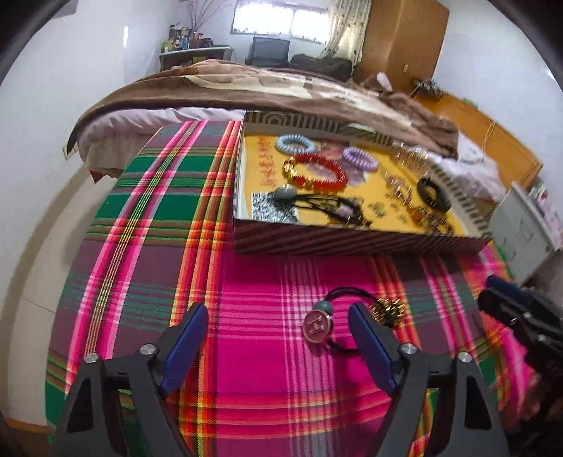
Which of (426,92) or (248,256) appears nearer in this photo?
(248,256)

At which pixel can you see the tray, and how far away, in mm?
[352,242], 151 mm

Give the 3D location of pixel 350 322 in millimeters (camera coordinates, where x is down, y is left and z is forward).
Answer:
(43, -40, 111)

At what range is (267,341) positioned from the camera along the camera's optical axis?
4.64 inches

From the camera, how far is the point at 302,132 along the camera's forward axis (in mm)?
297

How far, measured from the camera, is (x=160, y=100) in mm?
426

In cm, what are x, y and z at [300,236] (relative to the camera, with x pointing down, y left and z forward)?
(-0.7, -1.4, 14.1)

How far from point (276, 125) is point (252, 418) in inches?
13.22

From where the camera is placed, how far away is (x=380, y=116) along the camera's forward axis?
0.78 m

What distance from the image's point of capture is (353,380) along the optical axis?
10.7 centimetres

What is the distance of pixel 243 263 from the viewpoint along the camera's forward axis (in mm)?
150

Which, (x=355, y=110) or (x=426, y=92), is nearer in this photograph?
(x=355, y=110)

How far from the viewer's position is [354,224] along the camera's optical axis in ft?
0.60

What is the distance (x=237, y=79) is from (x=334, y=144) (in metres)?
0.69

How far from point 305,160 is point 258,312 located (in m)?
0.19

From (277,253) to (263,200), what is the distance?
0.06 m

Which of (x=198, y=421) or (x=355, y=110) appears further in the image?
(x=355, y=110)

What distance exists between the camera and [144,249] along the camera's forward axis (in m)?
0.14
